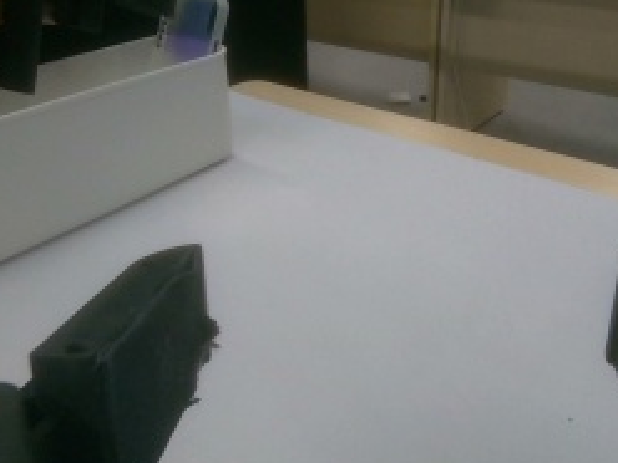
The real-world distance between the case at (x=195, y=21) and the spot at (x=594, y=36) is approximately 146.5 centimetres.
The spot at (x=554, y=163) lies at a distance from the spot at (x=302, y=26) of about 120.9 centimetres.
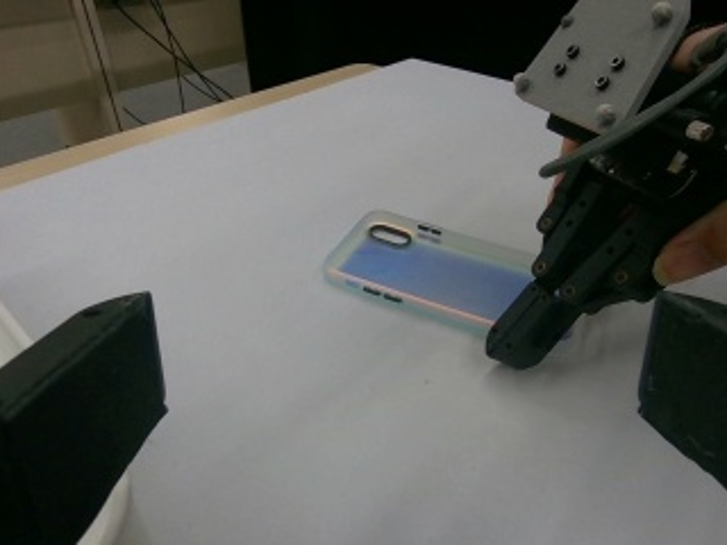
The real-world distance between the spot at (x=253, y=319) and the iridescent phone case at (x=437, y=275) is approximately 11.3 centimetres.
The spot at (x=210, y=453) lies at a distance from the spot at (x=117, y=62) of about 176.8 centimetres.
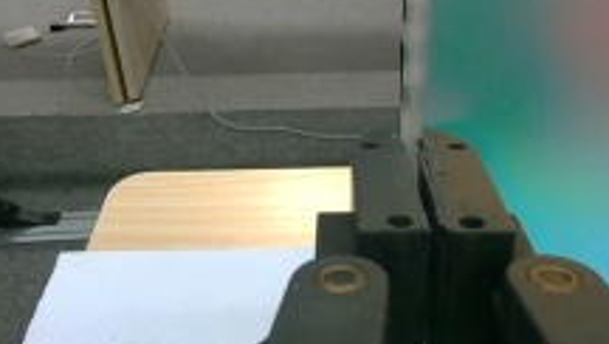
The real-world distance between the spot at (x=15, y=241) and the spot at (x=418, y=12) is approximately 131.4 centimetres.
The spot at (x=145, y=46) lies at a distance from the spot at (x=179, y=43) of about 19.8 centimetres.
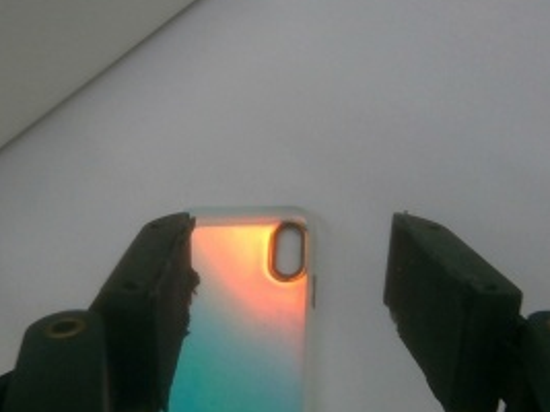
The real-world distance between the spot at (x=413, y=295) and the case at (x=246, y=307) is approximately 13.5 centimetres.
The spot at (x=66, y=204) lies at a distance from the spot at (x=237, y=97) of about 12.2 centimetres.
